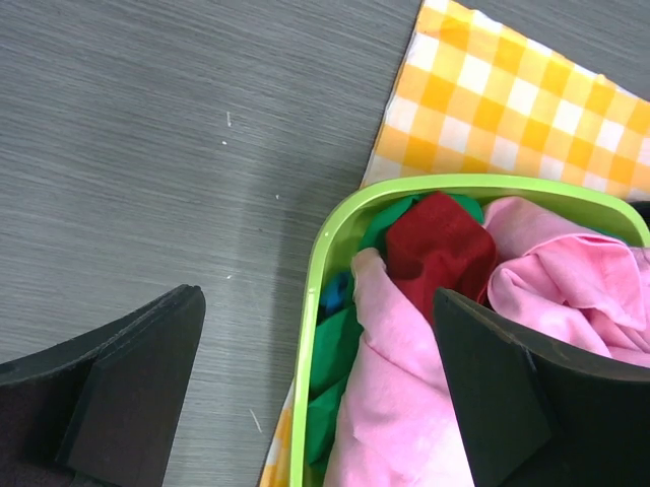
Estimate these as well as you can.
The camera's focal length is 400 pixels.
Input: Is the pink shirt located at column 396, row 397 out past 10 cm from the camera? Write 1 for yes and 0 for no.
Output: 1
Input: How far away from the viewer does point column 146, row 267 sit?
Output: 29.4 cm
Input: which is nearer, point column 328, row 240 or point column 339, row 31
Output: Point column 328, row 240
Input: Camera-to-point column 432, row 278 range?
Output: 27.2 cm
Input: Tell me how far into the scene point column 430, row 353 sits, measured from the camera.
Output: 24.4 cm
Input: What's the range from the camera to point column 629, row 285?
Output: 26.2 cm
